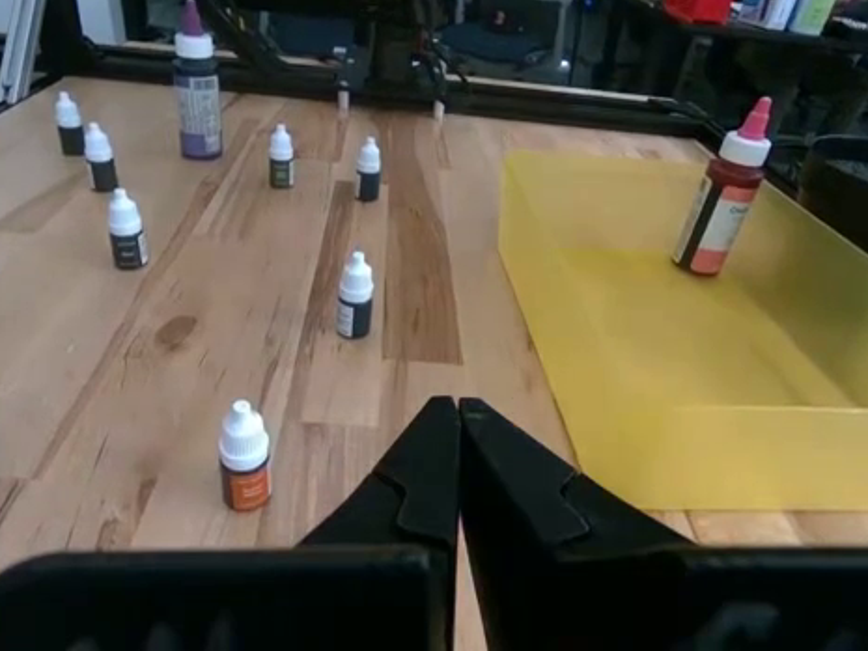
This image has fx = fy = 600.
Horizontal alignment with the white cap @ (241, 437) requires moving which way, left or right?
Left, that's it.
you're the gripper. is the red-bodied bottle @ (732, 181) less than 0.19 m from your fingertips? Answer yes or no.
no
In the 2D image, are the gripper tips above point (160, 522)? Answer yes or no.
Yes.
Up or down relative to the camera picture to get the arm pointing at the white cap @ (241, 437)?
The answer is down.
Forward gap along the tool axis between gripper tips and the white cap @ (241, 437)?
Around 0.099 m to go.
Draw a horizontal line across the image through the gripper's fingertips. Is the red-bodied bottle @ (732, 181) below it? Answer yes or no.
No.
